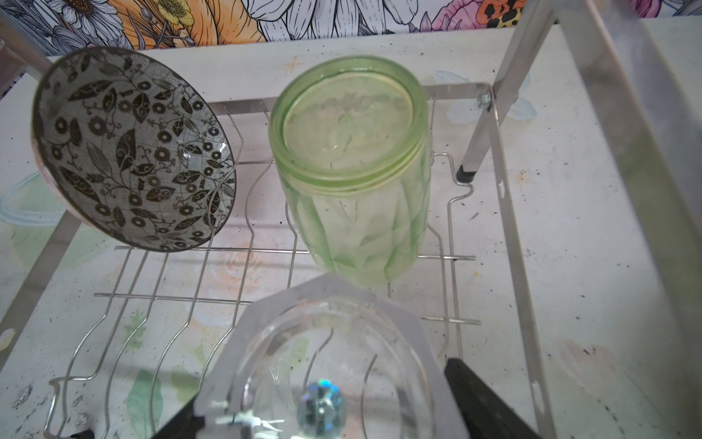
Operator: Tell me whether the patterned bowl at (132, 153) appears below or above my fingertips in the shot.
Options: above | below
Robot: above
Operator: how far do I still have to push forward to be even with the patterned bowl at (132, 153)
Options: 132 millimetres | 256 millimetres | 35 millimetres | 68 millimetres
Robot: 132 millimetres
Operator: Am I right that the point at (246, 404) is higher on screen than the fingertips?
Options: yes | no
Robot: no
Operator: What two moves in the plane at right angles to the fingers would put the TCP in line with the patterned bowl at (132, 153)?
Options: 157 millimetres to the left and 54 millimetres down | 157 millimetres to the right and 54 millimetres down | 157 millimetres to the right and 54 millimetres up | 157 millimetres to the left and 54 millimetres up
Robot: 157 millimetres to the left and 54 millimetres up
